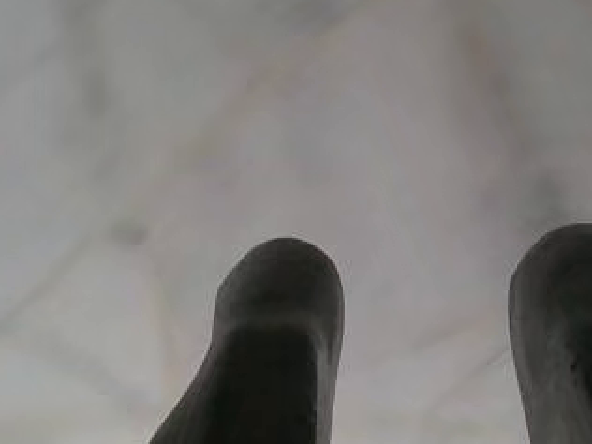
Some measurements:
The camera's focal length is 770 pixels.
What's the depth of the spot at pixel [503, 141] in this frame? 59.5 cm.
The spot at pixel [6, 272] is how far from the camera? 67.8 cm.
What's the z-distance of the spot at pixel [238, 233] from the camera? 63.7 cm.
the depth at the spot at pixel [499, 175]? 59.6 cm.
